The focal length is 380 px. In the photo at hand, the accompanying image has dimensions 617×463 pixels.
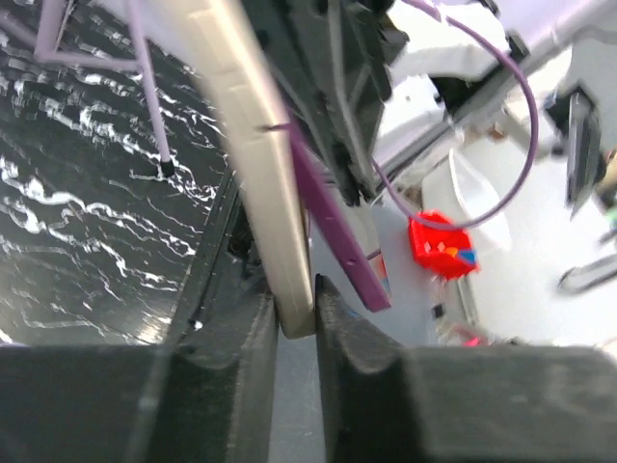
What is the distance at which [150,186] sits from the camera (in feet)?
1.74

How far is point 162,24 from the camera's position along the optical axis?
2.245 feet

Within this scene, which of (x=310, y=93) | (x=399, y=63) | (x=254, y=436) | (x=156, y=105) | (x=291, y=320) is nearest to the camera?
(x=254, y=436)

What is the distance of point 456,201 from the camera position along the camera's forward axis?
110.9 centimetres

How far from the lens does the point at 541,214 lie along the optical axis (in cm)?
226.4

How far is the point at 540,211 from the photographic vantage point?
2.28 m

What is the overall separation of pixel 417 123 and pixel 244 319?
490 mm

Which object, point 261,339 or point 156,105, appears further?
point 156,105

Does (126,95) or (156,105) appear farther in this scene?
(126,95)

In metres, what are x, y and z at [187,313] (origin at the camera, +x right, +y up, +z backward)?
(-0.144, -0.100, -0.475)

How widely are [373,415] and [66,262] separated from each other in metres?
0.45

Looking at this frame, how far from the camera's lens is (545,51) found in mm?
630

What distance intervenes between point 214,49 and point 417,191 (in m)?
1.30

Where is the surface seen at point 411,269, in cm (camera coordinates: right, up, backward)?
(24.9, -7.9, -85.7)

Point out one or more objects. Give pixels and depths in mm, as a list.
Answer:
- purple phone [334,231]: 110 mm
- beige case [259,164]: 89 mm

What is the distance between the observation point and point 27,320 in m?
0.36

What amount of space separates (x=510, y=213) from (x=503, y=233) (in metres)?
1.43

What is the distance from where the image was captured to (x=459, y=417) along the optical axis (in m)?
0.03
